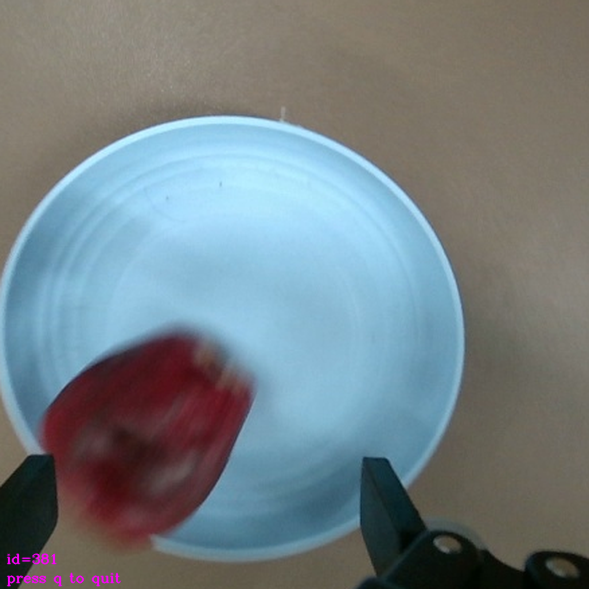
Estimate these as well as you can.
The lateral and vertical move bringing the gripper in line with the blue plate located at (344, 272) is 5.7 centimeters right and 6.4 centimeters up.
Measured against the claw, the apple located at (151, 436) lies left.
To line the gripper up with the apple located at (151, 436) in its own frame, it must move 0.9 centimeters up.
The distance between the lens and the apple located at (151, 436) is 18.4 centimeters.
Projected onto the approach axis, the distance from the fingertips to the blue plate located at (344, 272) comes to 7.7 centimeters.
